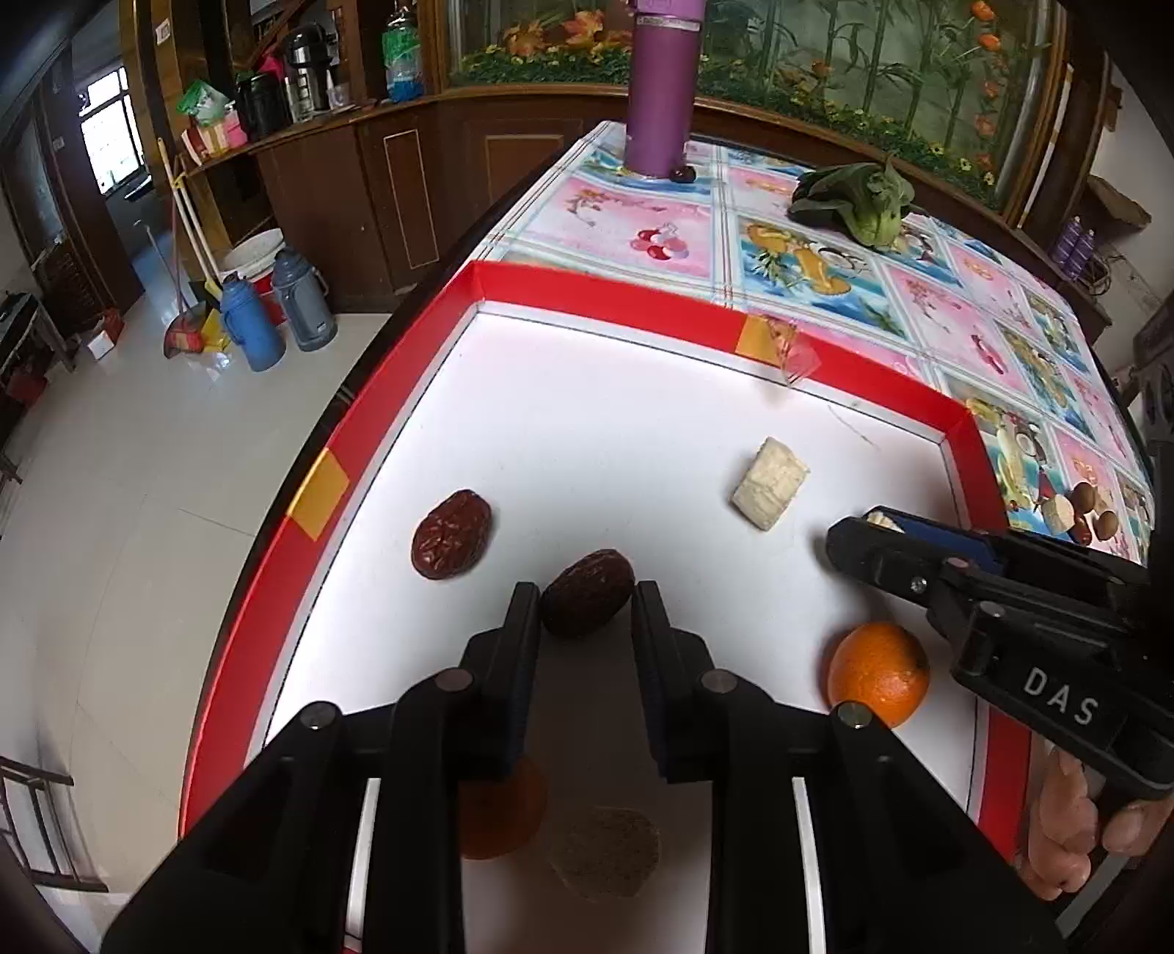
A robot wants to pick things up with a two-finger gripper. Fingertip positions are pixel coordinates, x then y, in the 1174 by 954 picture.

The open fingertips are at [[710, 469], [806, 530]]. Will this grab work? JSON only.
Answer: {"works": true}

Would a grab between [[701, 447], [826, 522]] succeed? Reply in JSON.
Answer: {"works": true}

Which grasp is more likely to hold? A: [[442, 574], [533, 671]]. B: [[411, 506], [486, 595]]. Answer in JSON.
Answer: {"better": "B", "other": "finger_hits_object"}

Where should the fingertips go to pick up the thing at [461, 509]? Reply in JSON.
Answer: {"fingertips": [[401, 516], [511, 568]]}

